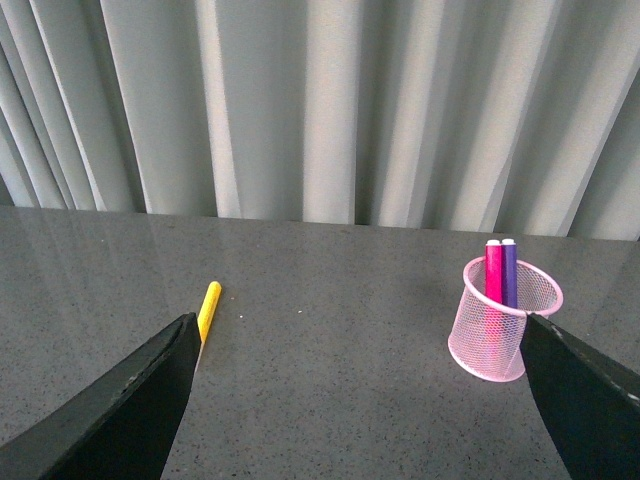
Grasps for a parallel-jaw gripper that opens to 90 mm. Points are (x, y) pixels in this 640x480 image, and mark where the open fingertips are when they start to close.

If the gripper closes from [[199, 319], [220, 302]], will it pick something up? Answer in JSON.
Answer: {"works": false, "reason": "finger_hits_object"}

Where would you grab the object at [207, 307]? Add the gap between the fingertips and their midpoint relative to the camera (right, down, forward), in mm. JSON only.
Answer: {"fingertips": [[195, 309], [224, 310]], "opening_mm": 35, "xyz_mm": [-130, 76, 472]}

